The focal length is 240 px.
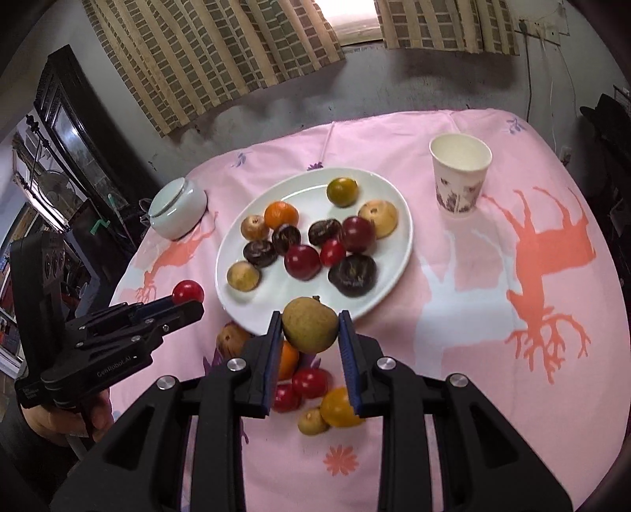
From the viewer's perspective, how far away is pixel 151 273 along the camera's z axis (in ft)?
1.401

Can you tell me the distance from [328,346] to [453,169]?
0.655ft

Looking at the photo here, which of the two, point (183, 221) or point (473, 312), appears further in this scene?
point (183, 221)

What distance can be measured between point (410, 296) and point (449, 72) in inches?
34.72

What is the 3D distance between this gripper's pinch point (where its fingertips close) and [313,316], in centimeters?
2.3

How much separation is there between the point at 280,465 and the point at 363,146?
47.0 cm

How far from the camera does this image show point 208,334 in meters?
0.292

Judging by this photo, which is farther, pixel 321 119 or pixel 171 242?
pixel 321 119

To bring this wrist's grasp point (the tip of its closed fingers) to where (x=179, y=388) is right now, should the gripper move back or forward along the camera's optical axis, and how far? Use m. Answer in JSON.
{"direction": "back", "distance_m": 0.068}

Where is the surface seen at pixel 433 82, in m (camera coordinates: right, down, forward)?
(0.443, -0.643, 0.634)

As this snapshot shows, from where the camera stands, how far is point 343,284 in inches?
9.38

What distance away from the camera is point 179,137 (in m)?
1.017

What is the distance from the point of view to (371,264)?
234 mm

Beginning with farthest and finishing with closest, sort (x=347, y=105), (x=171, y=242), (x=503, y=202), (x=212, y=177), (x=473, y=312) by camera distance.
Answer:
1. (x=347, y=105)
2. (x=212, y=177)
3. (x=171, y=242)
4. (x=503, y=202)
5. (x=473, y=312)

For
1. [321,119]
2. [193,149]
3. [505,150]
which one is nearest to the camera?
[505,150]

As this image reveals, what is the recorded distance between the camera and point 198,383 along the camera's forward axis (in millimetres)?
69

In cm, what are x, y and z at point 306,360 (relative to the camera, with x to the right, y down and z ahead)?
(-0.6, 10.5, 23.1)

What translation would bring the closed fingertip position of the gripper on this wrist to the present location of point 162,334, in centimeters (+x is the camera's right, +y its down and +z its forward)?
(-10.9, 1.8, 1.4)

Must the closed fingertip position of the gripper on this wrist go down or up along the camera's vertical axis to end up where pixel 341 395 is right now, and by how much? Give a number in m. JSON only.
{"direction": "down", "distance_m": 0.077}

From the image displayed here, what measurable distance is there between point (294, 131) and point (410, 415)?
108.2 cm

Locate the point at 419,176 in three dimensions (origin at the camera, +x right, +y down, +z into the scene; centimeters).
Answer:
(15.2, -11.6, 30.9)

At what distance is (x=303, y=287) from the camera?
278mm

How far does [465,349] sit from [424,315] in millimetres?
54

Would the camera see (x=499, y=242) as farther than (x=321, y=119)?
No

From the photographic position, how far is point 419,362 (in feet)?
0.625

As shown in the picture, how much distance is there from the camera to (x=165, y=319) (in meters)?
0.151

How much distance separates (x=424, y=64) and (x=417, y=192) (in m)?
0.711
